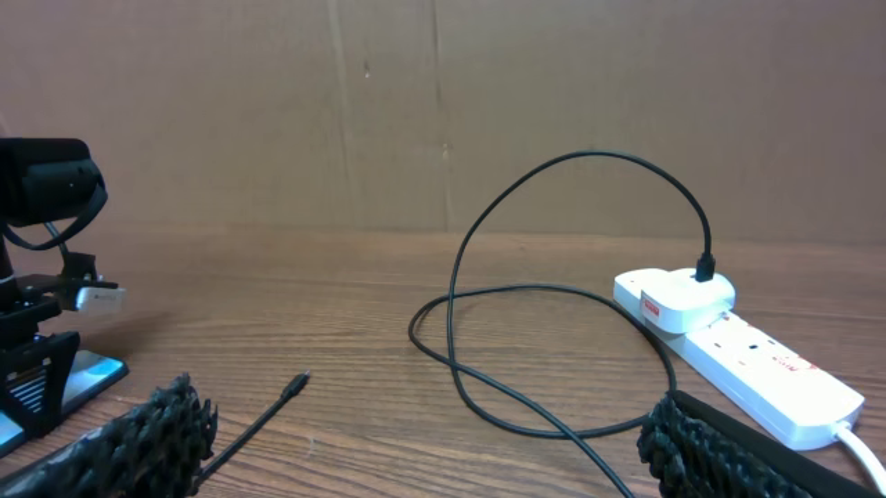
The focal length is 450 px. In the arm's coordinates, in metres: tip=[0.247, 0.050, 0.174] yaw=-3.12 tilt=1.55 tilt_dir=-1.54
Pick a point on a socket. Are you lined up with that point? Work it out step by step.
Socket: pixel (749, 352)
Where the gripper would land, going straight down: below the picture
Gap right in the picture: about 0.220 m
Gap up in the picture: about 0.200 m
Picture right, in the arm's axes = (cos(yaw), sin(yaw)) = (cos(-3.12), sin(-3.12)) = (-1.000, -0.022)
Picture up, in the arm's axes = (-sin(yaw), cos(yaw)) = (0.022, -1.000)
Move = gap right * picture right + gap up * picture up = 0.220 * (-1.000, -0.022) + 0.200 * (0.022, -1.000) = (-0.216, -0.205) m
New position = tip + move = (0.247, 0.050) + (-0.216, -0.205) = (0.031, -0.155) m
Length of the move = sqrt((-0.216)^2 + (-0.205)^2) = 0.298 m
Lined up (within 0.02 m)? 0.298 >= 0.02, so no
